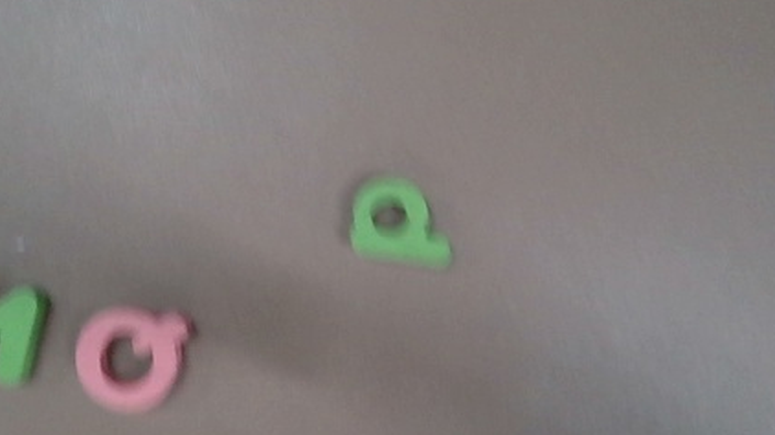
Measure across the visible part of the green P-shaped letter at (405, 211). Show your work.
Physical size: about 2.5 cm
Edges: (397, 260), (410, 182)
Apparent size = sqrt((410 - 397)^2 + (260 - 182)^2) = 79 px
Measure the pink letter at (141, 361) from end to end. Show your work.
Physical size: about 3.5 cm
Edges: (75, 355), (181, 366)
Apparent size = sqrt((181 - 75)^2 + (366 - 355)^2) = 107 px
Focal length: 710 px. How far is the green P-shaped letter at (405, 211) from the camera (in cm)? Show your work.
Depth = focal length * physical size / apparent size = 710 * 2.5 / 79 = 22.5 cm
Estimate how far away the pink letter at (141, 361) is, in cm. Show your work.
Depth = focal length * physical size / apparent size = 710 * 3.5 / 107 = 23.2 cm
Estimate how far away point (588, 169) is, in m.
0.237
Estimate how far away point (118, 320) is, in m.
0.230
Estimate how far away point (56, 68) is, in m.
0.227
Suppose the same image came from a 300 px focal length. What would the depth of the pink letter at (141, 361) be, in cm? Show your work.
Depth = focal length * physical size / apparent size = 300 * 3.5 / 107 = 9.8 cm
